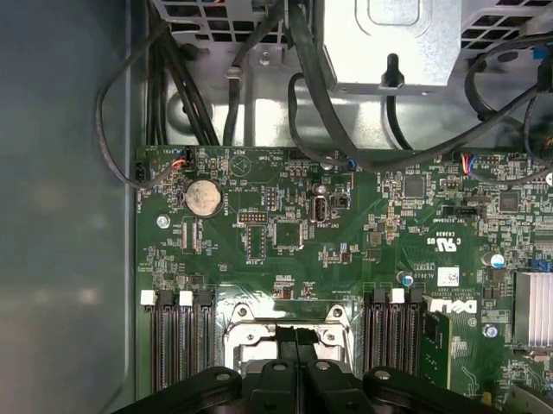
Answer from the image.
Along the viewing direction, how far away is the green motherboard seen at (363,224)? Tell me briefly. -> Maybe 20.3 cm.
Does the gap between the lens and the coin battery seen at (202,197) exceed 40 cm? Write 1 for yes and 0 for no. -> 0
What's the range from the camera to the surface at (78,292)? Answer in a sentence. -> It's 14.5 cm away.
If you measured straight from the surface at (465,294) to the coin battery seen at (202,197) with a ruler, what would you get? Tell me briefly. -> Roughly 16.7 cm in a straight line.
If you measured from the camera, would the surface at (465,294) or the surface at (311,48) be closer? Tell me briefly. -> The surface at (311,48).
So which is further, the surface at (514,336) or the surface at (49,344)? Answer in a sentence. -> The surface at (514,336) lies farther out.
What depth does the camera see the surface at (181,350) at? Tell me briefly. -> 20.0 cm or so.
